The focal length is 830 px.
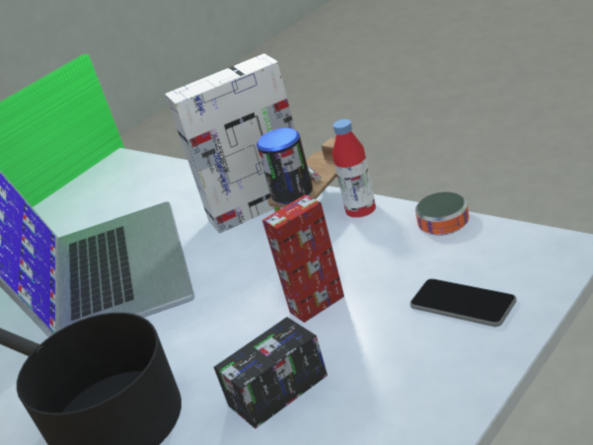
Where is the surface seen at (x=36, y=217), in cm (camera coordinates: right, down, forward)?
(-50.1, -1.0, 157.4)

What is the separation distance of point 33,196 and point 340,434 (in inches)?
40.92

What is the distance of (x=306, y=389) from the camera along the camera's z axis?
1.12 m

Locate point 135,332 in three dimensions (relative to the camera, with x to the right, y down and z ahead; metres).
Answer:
(-0.233, 0.159, 1.184)

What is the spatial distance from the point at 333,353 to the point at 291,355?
110 mm

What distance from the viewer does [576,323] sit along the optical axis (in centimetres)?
219.0

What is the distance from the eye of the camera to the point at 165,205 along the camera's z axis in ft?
5.37

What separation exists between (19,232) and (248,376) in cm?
60.4

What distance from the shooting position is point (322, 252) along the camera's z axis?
4.001ft

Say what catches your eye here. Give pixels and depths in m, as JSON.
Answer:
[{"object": "box", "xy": [271, 371], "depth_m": 1.067}, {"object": "can", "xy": [284, 165], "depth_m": 1.363}]

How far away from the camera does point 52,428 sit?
104.1cm

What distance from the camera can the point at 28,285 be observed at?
1.34 m

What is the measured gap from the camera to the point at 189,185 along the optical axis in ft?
5.62

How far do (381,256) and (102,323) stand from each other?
459 mm

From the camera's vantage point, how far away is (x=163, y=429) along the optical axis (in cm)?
109.8
